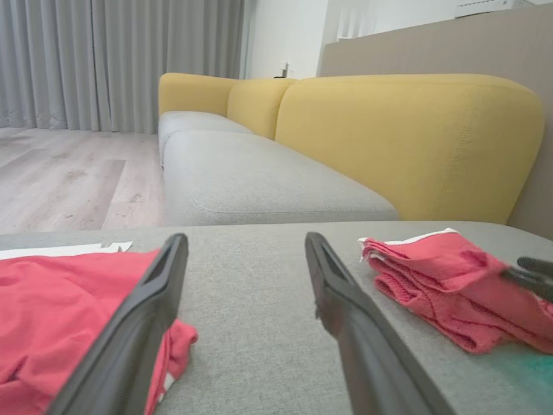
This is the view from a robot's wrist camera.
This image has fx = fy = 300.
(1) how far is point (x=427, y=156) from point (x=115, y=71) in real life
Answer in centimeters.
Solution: The straight-line distance between point (x=115, y=71) and point (x=427, y=156) is 328.4 cm.
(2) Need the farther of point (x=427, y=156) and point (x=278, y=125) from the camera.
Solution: Checking point (x=427, y=156) against point (x=278, y=125), the farther from the camera turns out to be point (x=278, y=125).
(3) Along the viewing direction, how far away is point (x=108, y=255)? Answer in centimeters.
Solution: The estimated depth of point (x=108, y=255) from the camera is 27.2 cm.
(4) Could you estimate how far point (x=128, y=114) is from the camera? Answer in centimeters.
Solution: In this image, the depth of point (x=128, y=114) is roughly 316.4 cm.
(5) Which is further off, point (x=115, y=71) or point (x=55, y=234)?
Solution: For point (x=115, y=71) versus point (x=55, y=234), the deeper object is point (x=115, y=71).
